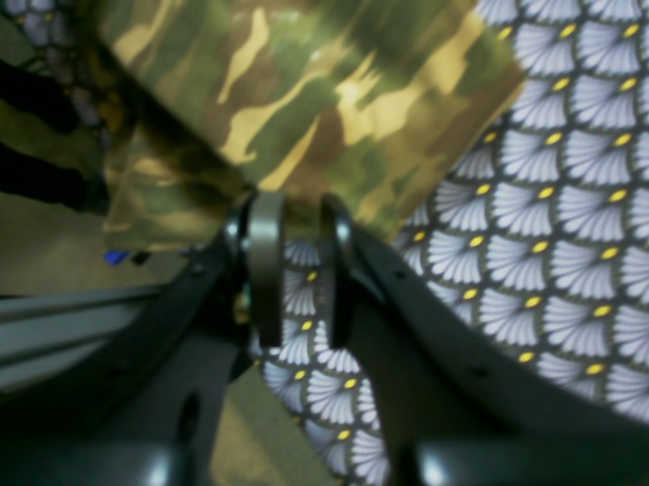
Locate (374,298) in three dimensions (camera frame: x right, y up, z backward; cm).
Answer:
(1.1, -1.2, -8.1)

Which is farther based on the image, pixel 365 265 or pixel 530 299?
pixel 530 299

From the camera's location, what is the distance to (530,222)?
18.5 cm

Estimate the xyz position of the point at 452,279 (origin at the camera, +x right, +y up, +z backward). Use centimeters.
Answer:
(6.4, -1.8, -19.2)

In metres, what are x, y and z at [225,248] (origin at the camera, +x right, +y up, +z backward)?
(-0.025, -0.001, -0.091)

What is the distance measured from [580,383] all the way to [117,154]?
29.5cm

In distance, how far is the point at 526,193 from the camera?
18.6 cm

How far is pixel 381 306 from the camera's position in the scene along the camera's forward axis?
0.257 ft

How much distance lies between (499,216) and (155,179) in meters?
0.179

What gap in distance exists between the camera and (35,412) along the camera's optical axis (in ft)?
0.152

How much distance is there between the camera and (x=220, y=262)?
8.8cm

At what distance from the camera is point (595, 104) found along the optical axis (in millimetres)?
182

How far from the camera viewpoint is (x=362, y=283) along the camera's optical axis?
84mm

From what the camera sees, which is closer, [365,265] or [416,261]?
[365,265]

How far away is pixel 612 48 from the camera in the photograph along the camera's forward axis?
181mm

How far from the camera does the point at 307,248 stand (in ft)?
0.678

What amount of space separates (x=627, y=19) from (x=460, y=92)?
3.86 inches

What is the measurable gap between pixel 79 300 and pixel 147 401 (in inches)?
10.68

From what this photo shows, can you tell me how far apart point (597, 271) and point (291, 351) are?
154mm

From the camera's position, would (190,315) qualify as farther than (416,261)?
No

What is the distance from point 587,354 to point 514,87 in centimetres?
12.5
